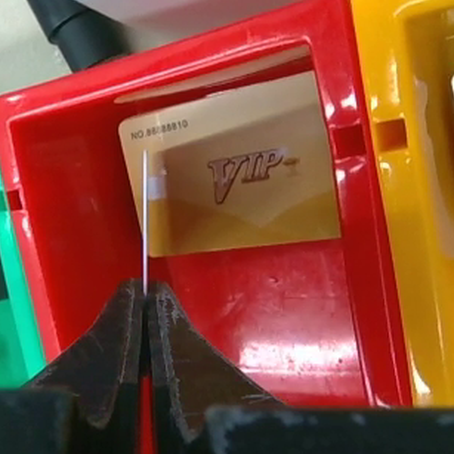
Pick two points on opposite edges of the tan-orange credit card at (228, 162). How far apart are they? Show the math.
Physical size ≈ 5.4 cm
Edge pixels: (214, 95), (246, 246)
Size in the image = sqrt((246 - 214)^2 + (246 - 95)^2) = 154 px
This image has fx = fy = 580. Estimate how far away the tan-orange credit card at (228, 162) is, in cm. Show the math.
Distance = focal length * physical size / size in the image = 580 * 5.4 / 154 = 20.3 cm
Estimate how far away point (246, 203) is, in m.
0.20
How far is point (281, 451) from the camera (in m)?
0.03
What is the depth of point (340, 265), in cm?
22.0
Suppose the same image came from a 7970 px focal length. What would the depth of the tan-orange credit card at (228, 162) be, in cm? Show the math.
Distance = focal length * physical size / size in the image = 7970 * 5.4 / 154 = 279.5 cm
